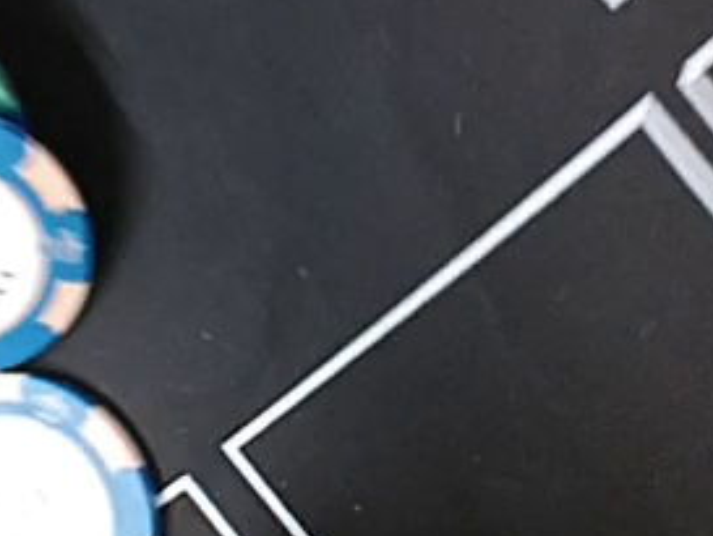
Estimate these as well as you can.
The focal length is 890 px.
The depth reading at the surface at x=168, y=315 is 11.3 cm.
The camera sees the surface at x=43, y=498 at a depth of 11.4 cm.
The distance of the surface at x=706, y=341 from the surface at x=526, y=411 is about 2.5 cm.
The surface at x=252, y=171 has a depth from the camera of 11.1 cm.
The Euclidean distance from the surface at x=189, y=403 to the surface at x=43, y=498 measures 2.5 cm.
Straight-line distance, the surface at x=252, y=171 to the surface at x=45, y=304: 3.1 cm.
